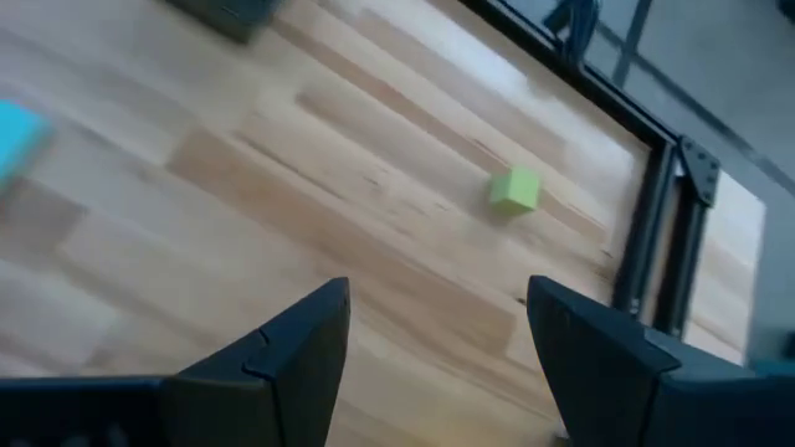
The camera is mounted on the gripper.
**Compute the distance between the fingertips and the green cube. Tell me briefly.**
My estimate: 23.9 cm.

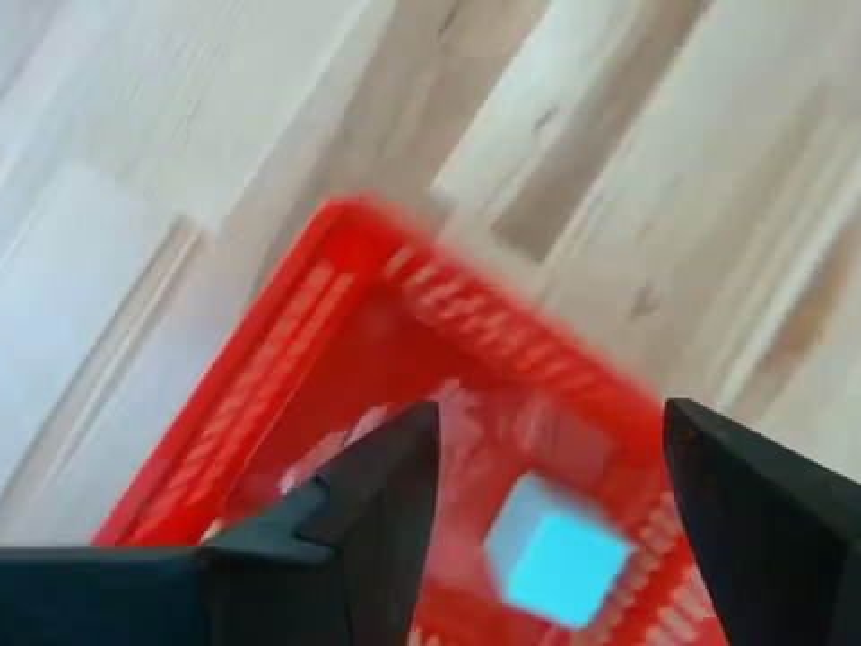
**Compute the distance between the fingertips and the teal cube. Tell me briefly.**
My estimate: 7.3 cm.

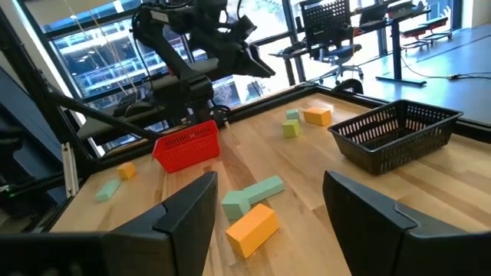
**Compute the distance between the fingertips and the orange block at [252, 227]. Tell me briefly.**
My estimate: 21.0 cm.

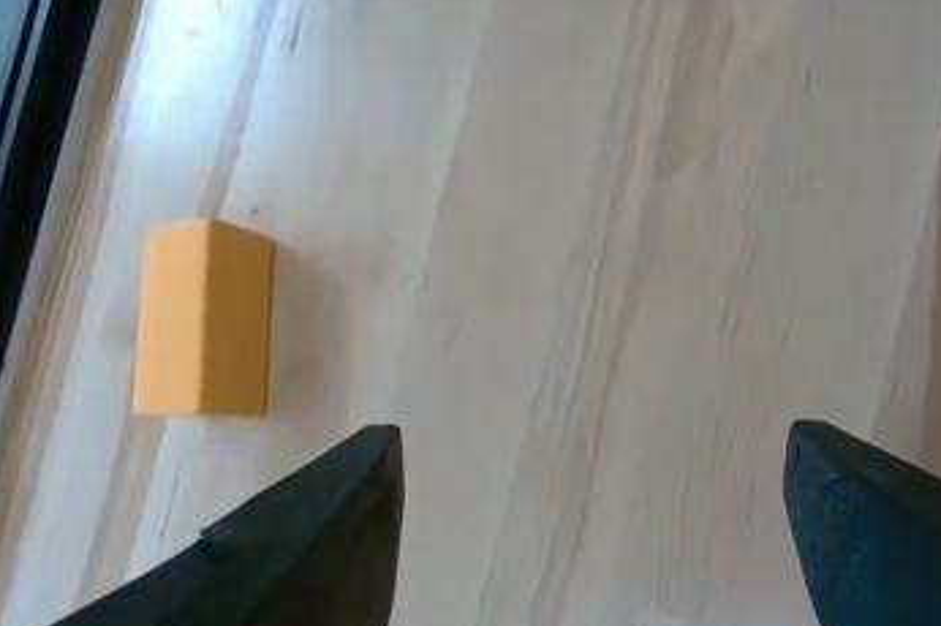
**Compute the distance between the fingertips and the orange block at [205, 319]. Tell me briefly.**
My estimate: 19.3 cm.

